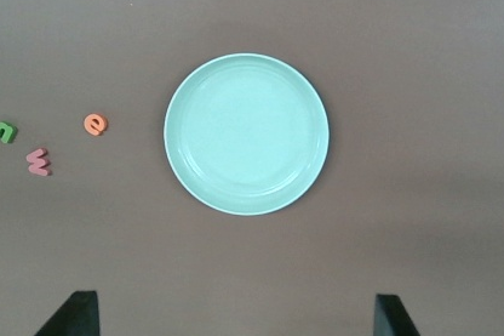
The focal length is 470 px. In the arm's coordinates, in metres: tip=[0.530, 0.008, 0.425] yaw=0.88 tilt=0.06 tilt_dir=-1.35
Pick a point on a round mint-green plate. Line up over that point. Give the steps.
Round mint-green plate: pixel (246, 125)
Where the gripper would land: (273, 125)
Offset right in the picture: about -0.034 m
Offset up in the picture: about 0.000 m
Picture right, in the arm's axes = (cos(yaw), sin(yaw)) = (cos(0.88), sin(0.88)) = (0.637, 0.771)
Picture up, in the arm's axes = (-sin(yaw), cos(yaw)) = (-0.771, 0.637)
Move = offset right * picture right + offset up * picture up = -0.034 * (0.637, 0.771) + 0.000 * (-0.771, 0.637) = (-0.022, -0.026) m
Target = tip + move = (0.530, 0.008) + (-0.022, -0.026) = (0.508, -0.018) m
Length of the move = sqrt((-0.022)^2 + (-0.026)^2) = 0.034 m
Lined up before the move (within 0.02 m)? 0.034 >= 0.02, so no
